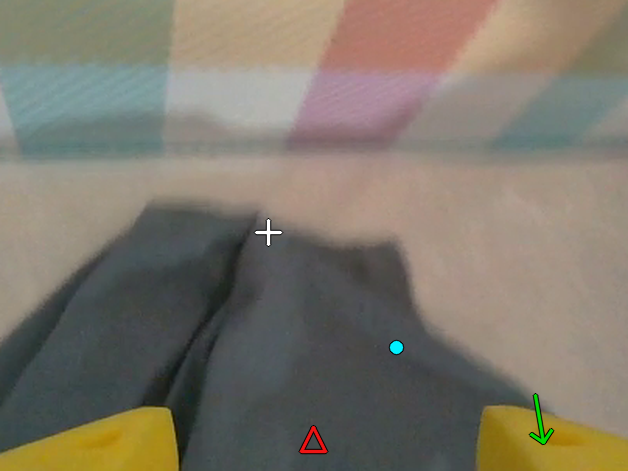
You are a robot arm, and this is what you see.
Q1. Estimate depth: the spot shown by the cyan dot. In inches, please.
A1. ~15.3 inches

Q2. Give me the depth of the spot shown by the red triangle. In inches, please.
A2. ~13.6 inches

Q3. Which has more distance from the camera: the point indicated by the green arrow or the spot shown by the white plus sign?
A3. the spot shown by the white plus sign

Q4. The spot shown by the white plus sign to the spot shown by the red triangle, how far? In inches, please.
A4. ~5.1 inches

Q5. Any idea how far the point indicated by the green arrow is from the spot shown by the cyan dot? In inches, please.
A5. ~12.4 inches

